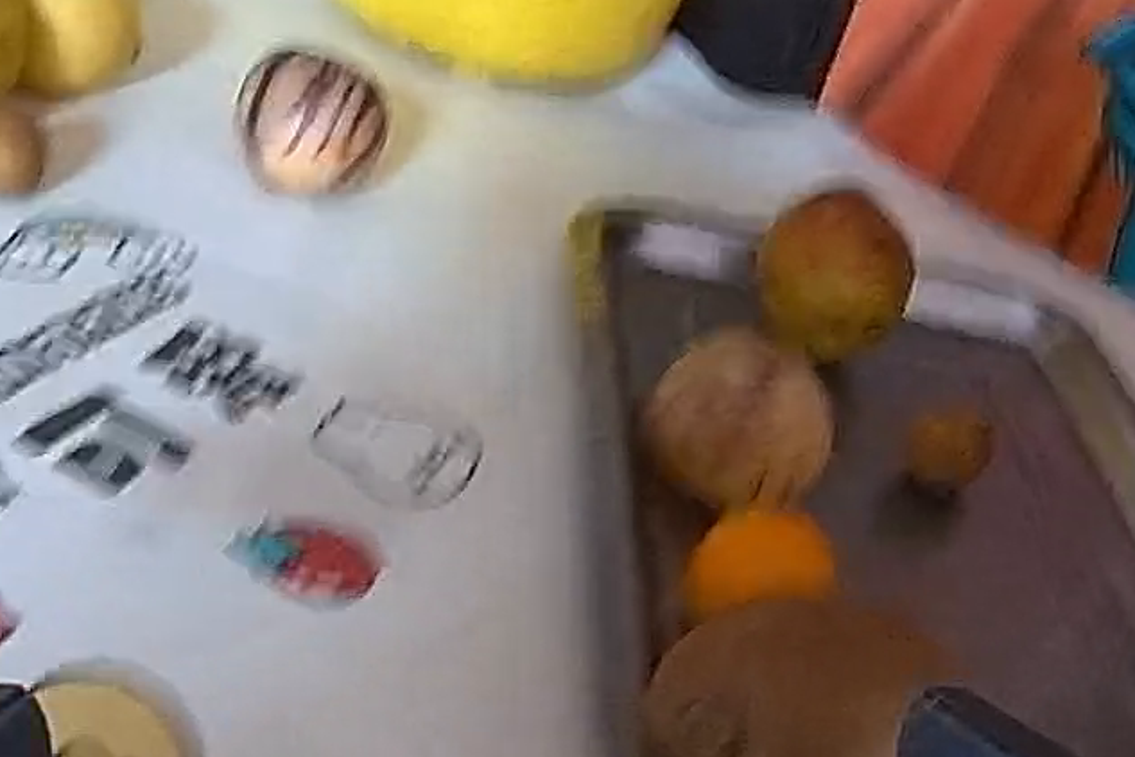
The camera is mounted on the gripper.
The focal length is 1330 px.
**Question:** Is the small round brown fruit located at <734, 422> more than 9 cm in width? Write 1 for yes and 0 for no.
**Answer:** 0

